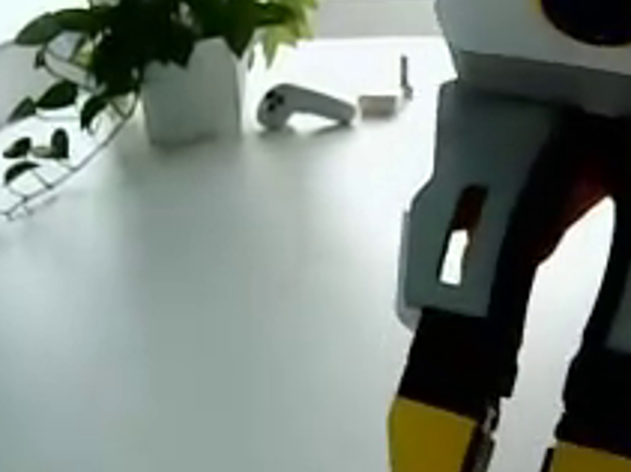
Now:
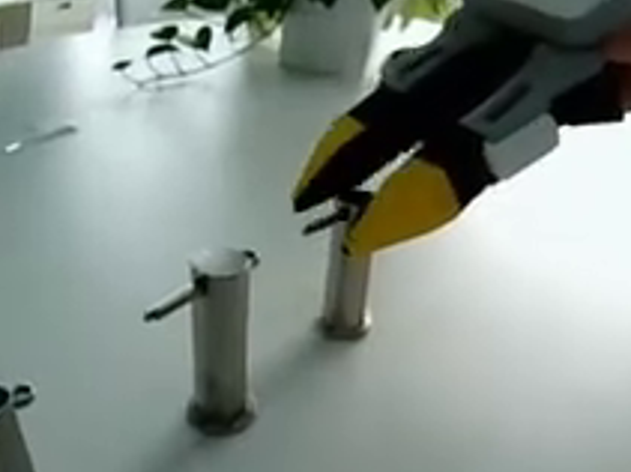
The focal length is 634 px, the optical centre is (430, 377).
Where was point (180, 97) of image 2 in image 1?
[55, 213]
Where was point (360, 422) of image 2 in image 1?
out of view
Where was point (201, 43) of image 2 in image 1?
[60, 150]
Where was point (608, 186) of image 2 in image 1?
hidden
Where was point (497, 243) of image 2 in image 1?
hidden
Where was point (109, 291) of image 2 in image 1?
out of view
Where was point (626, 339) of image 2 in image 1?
out of view
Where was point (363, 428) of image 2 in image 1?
out of view
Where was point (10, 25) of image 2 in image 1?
out of view
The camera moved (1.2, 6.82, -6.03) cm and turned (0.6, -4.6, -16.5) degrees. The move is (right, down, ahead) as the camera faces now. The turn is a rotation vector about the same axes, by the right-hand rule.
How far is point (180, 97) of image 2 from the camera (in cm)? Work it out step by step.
In image 1: (55, 213)
Lens distortion: too large to triangulate
Depth ~ 60.8 cm
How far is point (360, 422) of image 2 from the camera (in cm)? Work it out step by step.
In image 1: out of view, so can't triangulate
Depth ~ 24.6 cm
